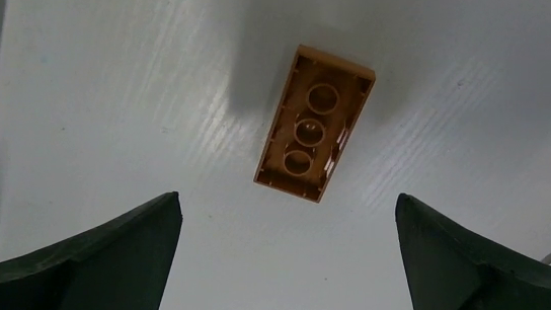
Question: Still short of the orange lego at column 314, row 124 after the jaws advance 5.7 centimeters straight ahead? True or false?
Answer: false

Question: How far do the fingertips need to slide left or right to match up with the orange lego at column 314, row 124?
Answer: right: 1.0 centimeters

